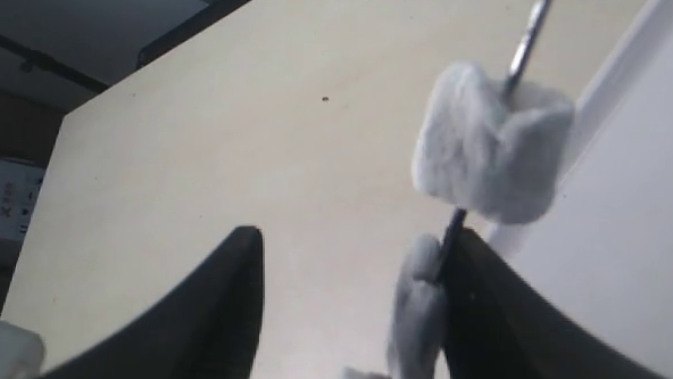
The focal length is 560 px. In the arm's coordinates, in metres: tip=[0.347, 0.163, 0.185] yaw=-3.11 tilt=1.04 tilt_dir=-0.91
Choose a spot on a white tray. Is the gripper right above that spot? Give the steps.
White tray: pixel (624, 254)
Where the gripper would land: (666, 324)
Error right in the picture ≈ -0.013 m
Error up in the picture ≈ 0.032 m
Picture right, in the arm's axes = (cos(yaw), sin(yaw)) = (cos(-3.11), sin(-3.11)) = (-1.000, -0.032)
Picture up, in the arm's axes = (-sin(yaw), cos(yaw)) = (0.032, -1.000)
Move = error right × picture right + error up × picture up = -0.013 × (-1.000, -0.032) + 0.032 × (0.032, -1.000) = (0.014, -0.032) m
Target = tip + move = (0.347, 0.163) + (0.014, -0.032) = (0.361, 0.131) m
Length of the move = √(0.014² + (-0.032)²) = 0.035 m
Lined up (within 0.02 m)? 0.035 ≥ 0.02, so no
